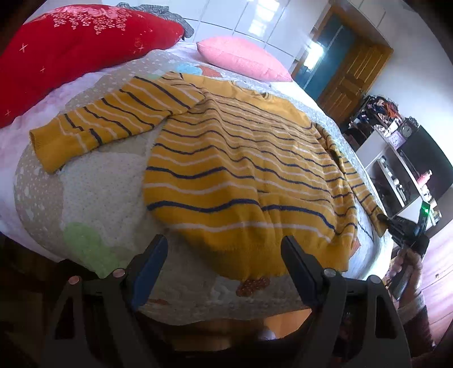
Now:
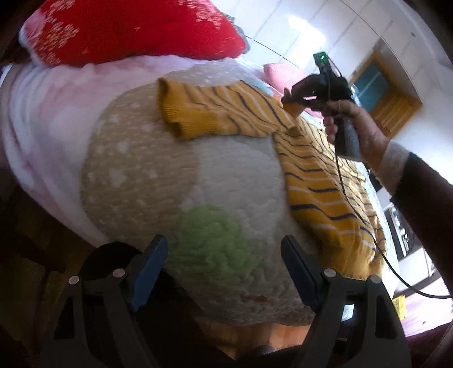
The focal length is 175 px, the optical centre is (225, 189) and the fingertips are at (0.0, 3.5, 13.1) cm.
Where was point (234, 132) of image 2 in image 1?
[95, 146]
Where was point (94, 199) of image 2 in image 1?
[31, 232]
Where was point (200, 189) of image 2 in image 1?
[66, 210]
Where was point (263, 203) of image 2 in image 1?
[118, 209]
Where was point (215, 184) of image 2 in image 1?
[74, 203]
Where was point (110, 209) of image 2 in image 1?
[39, 236]
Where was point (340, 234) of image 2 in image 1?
[212, 232]
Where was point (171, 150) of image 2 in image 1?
[47, 184]
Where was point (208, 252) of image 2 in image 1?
[89, 261]
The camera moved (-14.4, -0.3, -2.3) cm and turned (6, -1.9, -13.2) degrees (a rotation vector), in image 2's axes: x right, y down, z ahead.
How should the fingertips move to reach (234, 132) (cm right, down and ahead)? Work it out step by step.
Same point in image 1: (95, 146)
Lens distortion: too large to triangulate
Depth by eye ~ 19.4 cm
Right of the camera ~ 1.0 cm
Down from the camera ~ -6.5 cm
Offset = (right, down, depth) - fingertips = (1.0, -6.5, 19.4) - (0.0, 3.5, 13.1) = (1.0, -10.0, 6.3) cm
If I closed now, would that point be between the fingertips? no
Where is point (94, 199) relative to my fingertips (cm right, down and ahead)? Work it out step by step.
Same point in image 1: (31, 232)
Lens distortion: too large to triangulate
Depth by eye ~ 15.0 cm
Right of the camera ~ -14.2 cm
Down from the camera ~ 1.2 cm
Offset = (right, down, depth) - fingertips = (-14.2, 1.2, 15.0) - (0.0, 3.5, 13.1) = (-14.2, -2.3, 1.9) cm
If I closed now, would that point be between the fingertips? no
